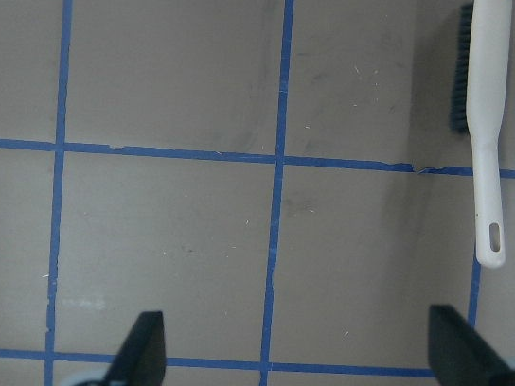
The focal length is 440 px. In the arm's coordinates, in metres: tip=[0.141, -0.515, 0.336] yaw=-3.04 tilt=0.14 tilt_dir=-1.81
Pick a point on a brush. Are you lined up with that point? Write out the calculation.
Brush: pixel (484, 30)
Spot straight below the gripper: (261, 219)
Gap right in the picture ≈ 0.228 m
Gap up in the picture ≈ 0.191 m
Picture right, in the arm's axes = (cos(yaw), sin(yaw)) = (cos(-3.04), sin(-3.04)) = (-0.995, -0.101)
Picture up, in the arm's axes = (-sin(yaw), cos(yaw)) = (0.101, -0.995)
Move = gap right × picture right + gap up × picture up = 0.228 × (-0.995, -0.101) + 0.191 × (0.101, -0.995) = (-0.208, -0.213) m
Target = tip + move = (0.141, -0.515) + (-0.208, -0.213) = (-0.067, -0.728) m
Distance to move = √((-0.208)² + (-0.213)²) = 0.298 m
Lined up (within 0.02 m)? 0.298 ≥ 0.02, so no
